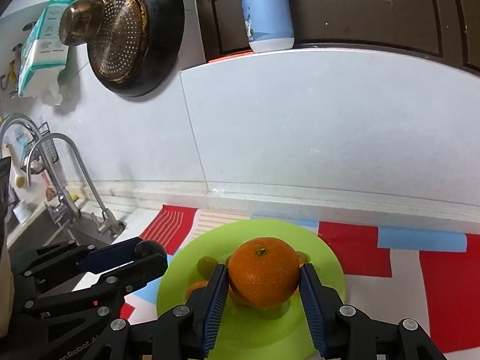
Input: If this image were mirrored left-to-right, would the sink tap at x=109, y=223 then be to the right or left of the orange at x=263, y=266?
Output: right
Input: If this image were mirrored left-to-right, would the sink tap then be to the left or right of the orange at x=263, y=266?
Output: right
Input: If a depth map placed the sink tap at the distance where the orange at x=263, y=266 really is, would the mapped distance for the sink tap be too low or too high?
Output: too low
